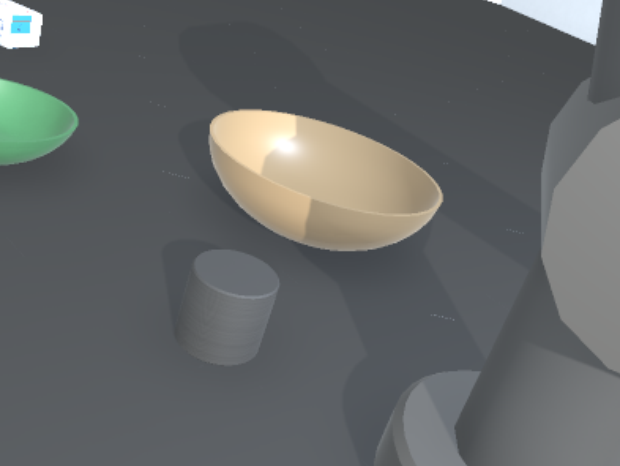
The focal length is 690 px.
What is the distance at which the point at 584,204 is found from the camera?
227 millimetres

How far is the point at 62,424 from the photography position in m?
0.32

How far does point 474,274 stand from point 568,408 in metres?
0.32

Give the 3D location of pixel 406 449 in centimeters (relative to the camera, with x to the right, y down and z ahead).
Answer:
(4.3, 9.6, 31.3)

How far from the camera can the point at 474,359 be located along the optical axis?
0.47 m

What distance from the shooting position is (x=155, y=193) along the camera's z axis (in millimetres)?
547

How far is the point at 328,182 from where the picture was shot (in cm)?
64.0

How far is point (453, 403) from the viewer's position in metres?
0.35

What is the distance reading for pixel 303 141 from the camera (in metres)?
0.65

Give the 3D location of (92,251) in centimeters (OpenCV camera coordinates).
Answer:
(-13.7, 1.2, 44.6)

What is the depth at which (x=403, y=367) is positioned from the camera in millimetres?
434

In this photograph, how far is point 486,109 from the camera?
1.27 meters

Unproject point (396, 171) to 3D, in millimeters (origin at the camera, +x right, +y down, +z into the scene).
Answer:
(79, -56, 627)
